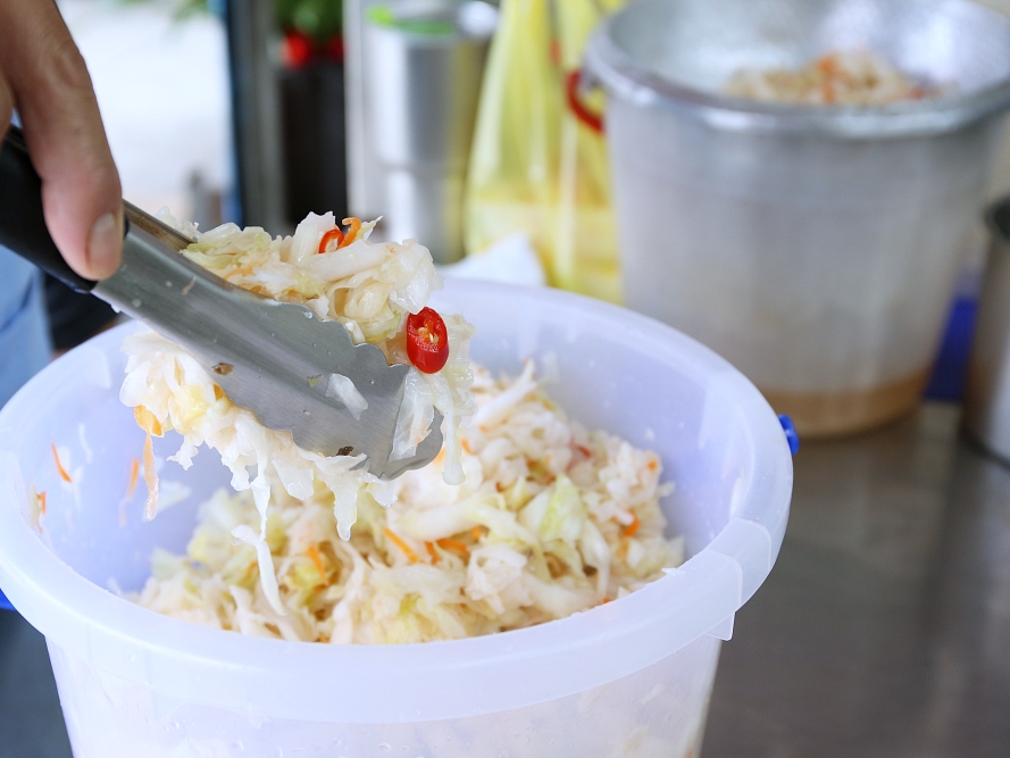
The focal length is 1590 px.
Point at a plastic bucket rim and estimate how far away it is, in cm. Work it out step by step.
Pixel: (275, 657)
Endpoints: (19, 606), (775, 549)
Size in pixels = sqrt((775 - 19)^2 + (606 - 549)^2) = 758 px
True size: about 19.4 cm
Depth = focal length * true size / size in pixels = 1590 * 19.4 / 758 = 40.7 cm
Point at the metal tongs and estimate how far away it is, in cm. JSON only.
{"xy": [222, 327], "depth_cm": 39.6}
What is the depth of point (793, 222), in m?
0.682
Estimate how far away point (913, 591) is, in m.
0.617
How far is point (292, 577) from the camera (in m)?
0.505
